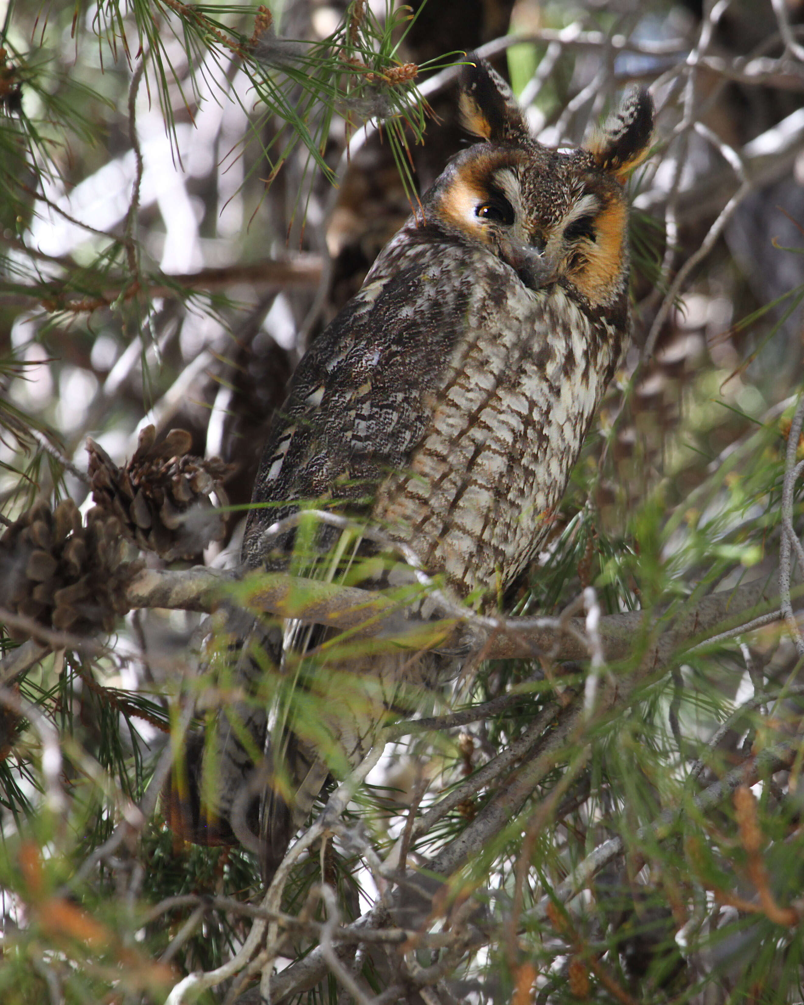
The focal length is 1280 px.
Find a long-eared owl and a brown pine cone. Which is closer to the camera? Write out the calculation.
Long-eared owl: at (453, 389), depth ≈ 57.2 cm
Brown pine cone: at (162, 495), depth ≈ 48.2 cm
Compare the depths: 48.2 < 57.2
Answer: brown pine cone
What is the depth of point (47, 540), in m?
0.443
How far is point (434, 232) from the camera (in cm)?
62.6
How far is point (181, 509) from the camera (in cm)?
48.2
